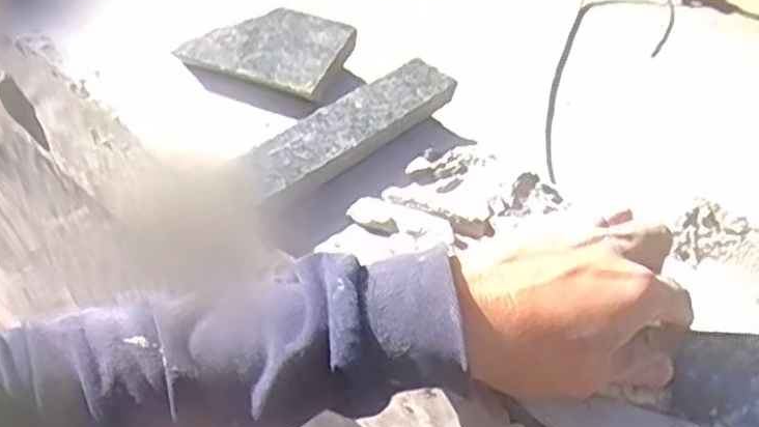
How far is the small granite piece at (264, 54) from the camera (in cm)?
53.1
